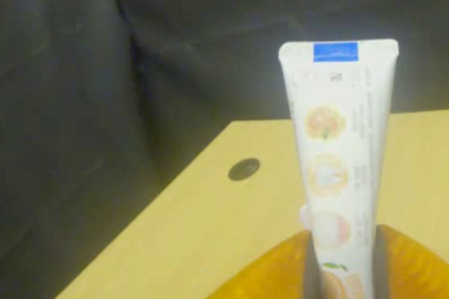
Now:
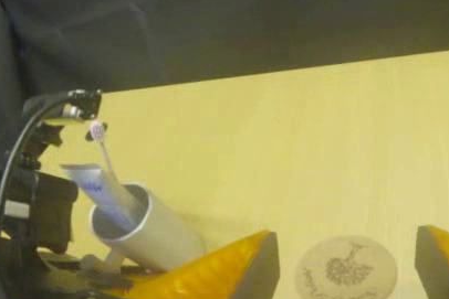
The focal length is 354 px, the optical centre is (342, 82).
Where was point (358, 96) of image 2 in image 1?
out of view
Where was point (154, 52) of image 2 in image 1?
hidden
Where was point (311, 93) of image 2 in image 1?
out of view
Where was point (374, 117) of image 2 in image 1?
out of view
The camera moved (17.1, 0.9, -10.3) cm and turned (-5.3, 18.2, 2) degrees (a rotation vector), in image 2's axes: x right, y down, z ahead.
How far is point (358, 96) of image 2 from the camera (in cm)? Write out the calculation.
Match in image 1: out of view, so can't triangulate
Estimated depth ≈ 50.7 cm
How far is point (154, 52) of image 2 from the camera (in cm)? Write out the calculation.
Match in image 1: hidden, so can't triangulate
Estimated depth ≈ 70.4 cm
